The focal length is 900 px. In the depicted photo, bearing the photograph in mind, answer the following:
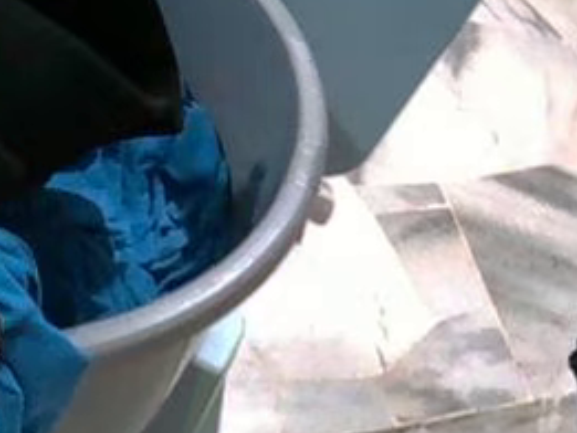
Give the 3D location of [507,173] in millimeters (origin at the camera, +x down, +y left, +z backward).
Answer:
(-56, -299, -1268)

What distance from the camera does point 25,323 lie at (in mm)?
295

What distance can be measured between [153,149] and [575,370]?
0.426 meters

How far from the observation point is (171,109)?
15.22 inches

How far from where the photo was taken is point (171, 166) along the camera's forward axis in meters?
0.511

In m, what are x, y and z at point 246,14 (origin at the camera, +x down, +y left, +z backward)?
(-0.106, 0.023, -0.485)

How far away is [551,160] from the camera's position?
1.304m

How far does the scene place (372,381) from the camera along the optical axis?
39.85 inches

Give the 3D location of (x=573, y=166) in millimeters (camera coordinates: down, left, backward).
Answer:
(-66, -401, -1308)

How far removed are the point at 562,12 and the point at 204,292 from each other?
132.9cm

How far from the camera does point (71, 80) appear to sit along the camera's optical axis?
1.057ft

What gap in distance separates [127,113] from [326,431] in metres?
0.683

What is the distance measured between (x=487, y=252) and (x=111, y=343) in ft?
2.972

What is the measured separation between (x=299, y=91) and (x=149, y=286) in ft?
0.412

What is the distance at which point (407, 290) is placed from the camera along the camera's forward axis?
110.2 centimetres

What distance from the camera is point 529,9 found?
4.988ft

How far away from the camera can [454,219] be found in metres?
1.190
